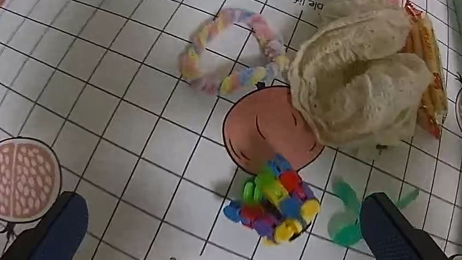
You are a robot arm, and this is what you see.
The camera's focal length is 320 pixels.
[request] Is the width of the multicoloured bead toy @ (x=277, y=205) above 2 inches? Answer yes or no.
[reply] No
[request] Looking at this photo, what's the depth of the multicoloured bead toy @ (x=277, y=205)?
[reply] 0.158 metres
